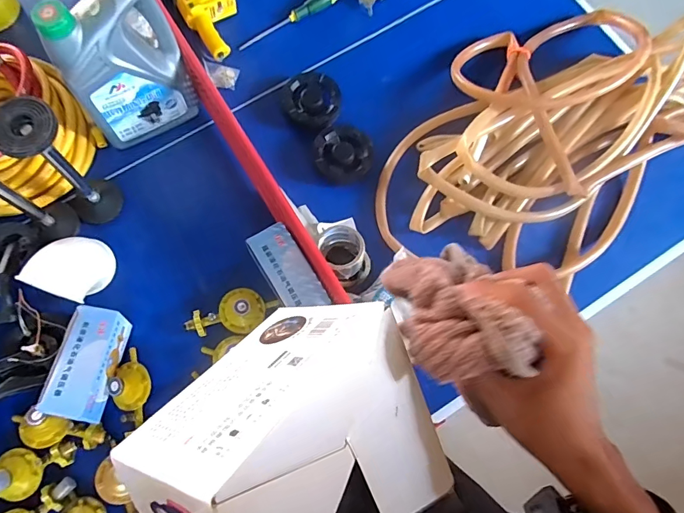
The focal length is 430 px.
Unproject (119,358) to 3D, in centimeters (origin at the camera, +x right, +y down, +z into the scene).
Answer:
(-40.7, 18.6, 73.7)

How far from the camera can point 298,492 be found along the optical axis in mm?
228

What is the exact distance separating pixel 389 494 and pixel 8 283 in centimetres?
80.6

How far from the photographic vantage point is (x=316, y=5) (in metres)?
1.03

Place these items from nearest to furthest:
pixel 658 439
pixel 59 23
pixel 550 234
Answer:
pixel 59 23
pixel 550 234
pixel 658 439

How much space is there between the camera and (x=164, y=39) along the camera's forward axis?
0.78 metres

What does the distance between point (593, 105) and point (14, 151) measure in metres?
1.06

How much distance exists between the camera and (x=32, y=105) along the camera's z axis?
0.60m

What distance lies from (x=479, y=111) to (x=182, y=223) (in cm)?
65.9

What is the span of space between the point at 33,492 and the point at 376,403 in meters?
0.72

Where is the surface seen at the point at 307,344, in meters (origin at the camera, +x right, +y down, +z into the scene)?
(-0.024, 0.060, 0.286)

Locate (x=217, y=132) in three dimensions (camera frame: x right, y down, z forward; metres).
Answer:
(-0.274, -0.269, 0.934)

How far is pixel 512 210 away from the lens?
2.877 ft

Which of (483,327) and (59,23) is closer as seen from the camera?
(483,327)

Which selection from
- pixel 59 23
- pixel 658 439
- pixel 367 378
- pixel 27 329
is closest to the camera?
pixel 367 378

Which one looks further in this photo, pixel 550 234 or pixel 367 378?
pixel 550 234

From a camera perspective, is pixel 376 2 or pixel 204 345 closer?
pixel 204 345

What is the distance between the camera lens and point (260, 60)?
3.272ft

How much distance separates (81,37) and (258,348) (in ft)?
2.15

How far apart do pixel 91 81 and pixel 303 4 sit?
529 millimetres

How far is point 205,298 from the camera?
0.83m

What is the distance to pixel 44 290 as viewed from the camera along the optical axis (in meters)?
0.71

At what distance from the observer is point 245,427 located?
22.2cm
